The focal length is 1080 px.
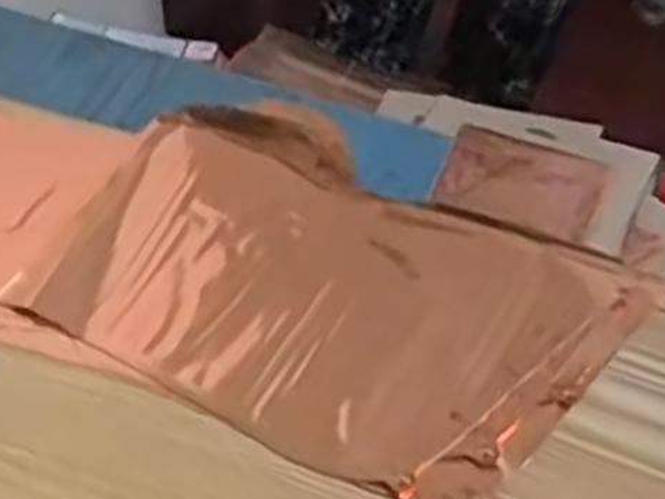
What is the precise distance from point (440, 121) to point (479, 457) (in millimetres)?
461

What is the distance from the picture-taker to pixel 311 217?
0.589 meters

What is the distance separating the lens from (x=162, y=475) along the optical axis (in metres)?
0.492

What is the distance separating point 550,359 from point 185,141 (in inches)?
9.49

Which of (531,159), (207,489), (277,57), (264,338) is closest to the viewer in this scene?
(207,489)

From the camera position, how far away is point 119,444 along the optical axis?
500 mm

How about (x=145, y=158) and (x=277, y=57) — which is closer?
(x=145, y=158)

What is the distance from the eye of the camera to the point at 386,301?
0.546m

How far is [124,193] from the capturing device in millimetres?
599

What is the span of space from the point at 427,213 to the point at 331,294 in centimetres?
8.3

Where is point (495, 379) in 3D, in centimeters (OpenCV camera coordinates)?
(7.9, 6.3, 52.3)

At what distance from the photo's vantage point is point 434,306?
546mm

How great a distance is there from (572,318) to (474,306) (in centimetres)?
5.0

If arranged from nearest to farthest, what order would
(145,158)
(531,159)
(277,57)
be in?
(145,158) < (531,159) < (277,57)

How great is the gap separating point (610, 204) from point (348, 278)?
1.166 feet

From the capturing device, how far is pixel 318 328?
0.541 meters

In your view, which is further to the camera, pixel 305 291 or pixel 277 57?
pixel 277 57

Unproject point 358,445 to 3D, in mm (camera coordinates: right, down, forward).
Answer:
(12, 90, 496)

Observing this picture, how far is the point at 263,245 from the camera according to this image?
0.572 meters

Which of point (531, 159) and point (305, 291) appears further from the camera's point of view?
point (531, 159)

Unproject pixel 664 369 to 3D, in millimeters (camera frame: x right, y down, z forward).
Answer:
(162, 59, 525)

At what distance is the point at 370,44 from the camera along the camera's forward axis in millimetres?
1427

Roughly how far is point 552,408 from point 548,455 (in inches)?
0.98
